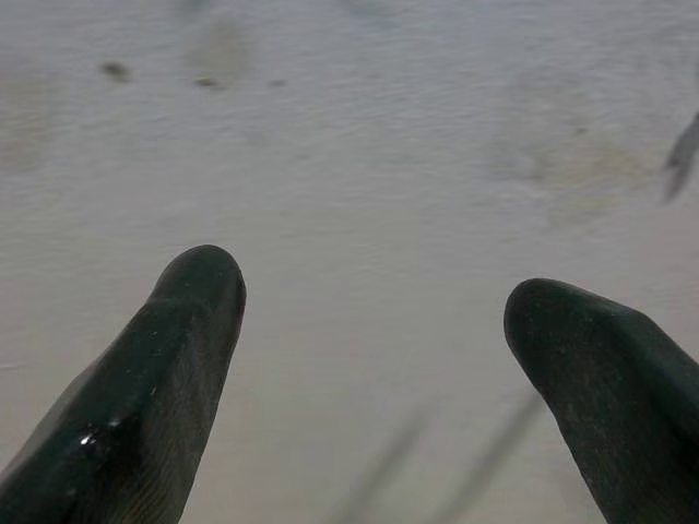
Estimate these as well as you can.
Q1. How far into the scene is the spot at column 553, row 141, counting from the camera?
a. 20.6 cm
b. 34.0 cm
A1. a

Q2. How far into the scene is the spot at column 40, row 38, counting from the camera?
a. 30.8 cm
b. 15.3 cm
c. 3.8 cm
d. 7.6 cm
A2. b

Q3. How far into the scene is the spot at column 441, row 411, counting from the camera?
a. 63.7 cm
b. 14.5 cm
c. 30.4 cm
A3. c

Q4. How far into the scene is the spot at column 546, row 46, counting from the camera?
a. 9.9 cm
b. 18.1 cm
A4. b

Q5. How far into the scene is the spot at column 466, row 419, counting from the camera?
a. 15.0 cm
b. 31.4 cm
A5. b

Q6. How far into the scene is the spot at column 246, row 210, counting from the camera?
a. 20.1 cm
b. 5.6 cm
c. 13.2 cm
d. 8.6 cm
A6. a

